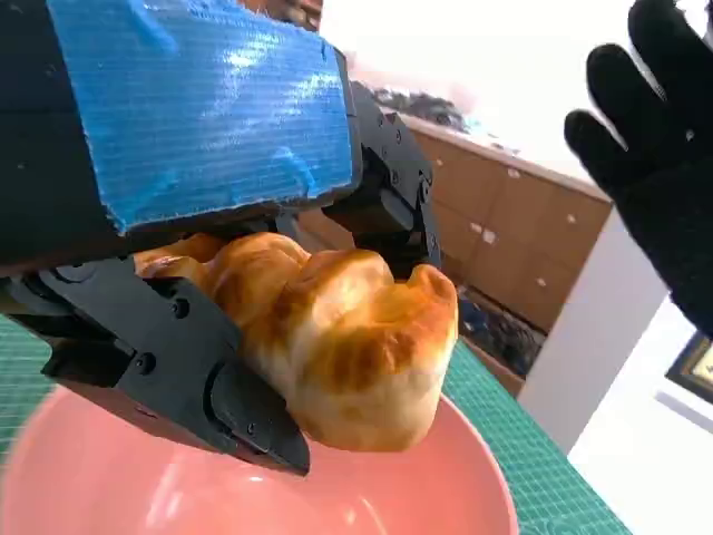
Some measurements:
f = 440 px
Q: which is deeper pixel column 508, row 310 or the pink bowl near column 368, row 490
A: pixel column 508, row 310
Q: How far does the camera sit from pixel column 626, row 303? Measure in cm.
A: 75.7
Q: which of pixel column 380, row 485 and pixel column 657, row 303 does the camera see from farther away
A: pixel column 657, row 303
Q: How long would a straight line from pixel column 564, row 227 to the pink bowl near column 368, row 490 be? Measure in cm.
A: 151.0
Q: Measure how much further back pixel column 367, row 78 is relative to pixel column 609, row 288. Measure in cm.
A: 197.5
Q: Calculate the distance from pixel column 508, row 310 to pixel column 626, row 303. Measure in cm.
A: 96.5
